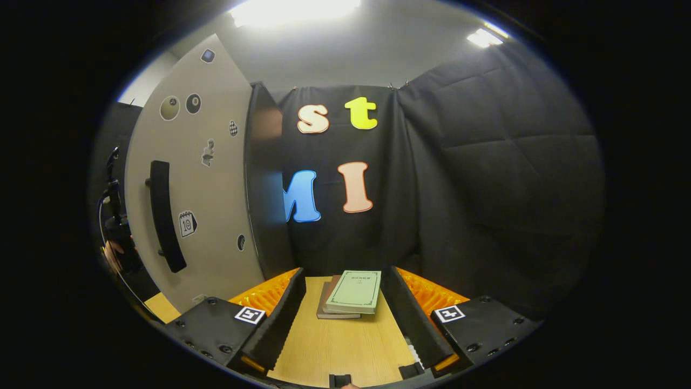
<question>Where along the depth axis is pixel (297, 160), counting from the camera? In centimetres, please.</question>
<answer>approximately 87.9cm</answer>
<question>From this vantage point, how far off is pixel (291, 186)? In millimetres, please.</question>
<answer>approximately 868mm</answer>
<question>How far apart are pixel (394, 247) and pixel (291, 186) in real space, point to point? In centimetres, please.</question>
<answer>approximately 67.4cm</answer>
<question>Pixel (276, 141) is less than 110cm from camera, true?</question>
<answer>yep</answer>
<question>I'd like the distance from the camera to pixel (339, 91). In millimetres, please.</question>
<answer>approximately 942mm</answer>
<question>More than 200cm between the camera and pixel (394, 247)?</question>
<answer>nope</answer>
